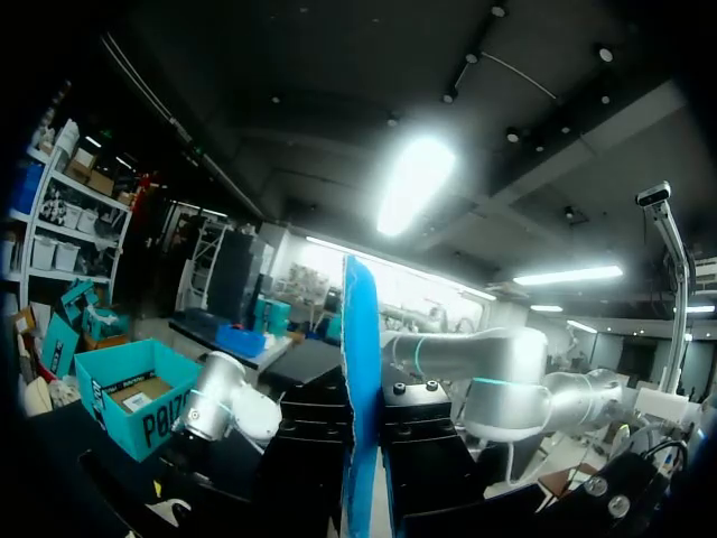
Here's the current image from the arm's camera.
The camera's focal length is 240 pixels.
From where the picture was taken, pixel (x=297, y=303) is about 5.64m away.
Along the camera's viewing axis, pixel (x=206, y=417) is 0.31m out.
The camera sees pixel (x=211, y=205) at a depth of 4.36m.
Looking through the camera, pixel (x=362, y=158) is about 3.09m away.
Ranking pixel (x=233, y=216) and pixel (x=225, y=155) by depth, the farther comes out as pixel (x=233, y=216).
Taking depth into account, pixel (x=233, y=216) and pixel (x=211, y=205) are 0.73m apart.
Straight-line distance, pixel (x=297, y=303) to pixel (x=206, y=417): 5.52m.
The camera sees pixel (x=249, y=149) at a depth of 3.54m.
